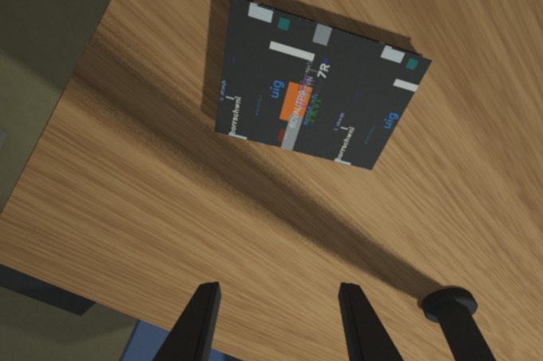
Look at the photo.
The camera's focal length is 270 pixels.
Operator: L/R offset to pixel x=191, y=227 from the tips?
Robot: Left by 13.5 centimetres.
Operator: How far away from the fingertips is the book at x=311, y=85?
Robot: ~19.9 centimetres.
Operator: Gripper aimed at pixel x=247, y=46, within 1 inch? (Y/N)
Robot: N.
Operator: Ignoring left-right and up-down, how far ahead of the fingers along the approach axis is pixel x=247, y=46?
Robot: ~19.7 centimetres.
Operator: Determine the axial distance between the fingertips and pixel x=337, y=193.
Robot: ~22.0 centimetres.
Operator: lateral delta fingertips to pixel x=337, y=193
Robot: Right by 7.2 centimetres.
